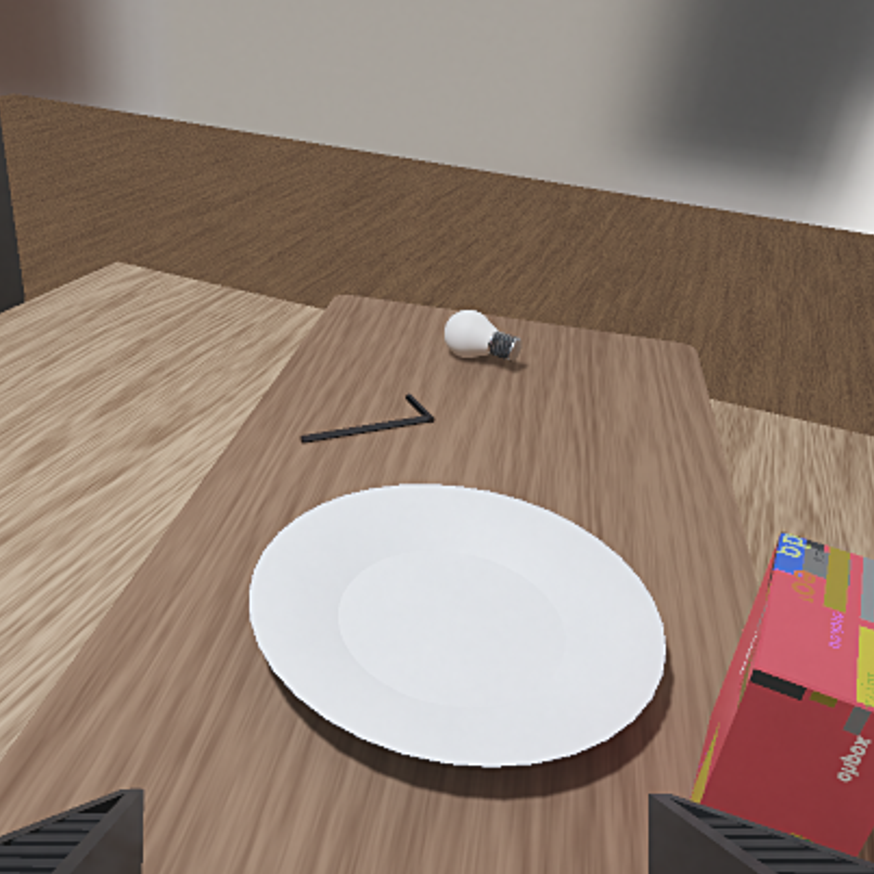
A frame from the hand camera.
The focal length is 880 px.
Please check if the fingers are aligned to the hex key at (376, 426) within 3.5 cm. No
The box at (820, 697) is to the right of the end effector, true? Yes
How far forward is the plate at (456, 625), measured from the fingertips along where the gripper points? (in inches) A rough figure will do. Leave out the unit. 9
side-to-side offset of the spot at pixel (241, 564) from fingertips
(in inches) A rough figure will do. left: 2
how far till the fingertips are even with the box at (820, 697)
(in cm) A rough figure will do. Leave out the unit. 9
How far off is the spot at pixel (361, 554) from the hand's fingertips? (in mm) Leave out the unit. 259
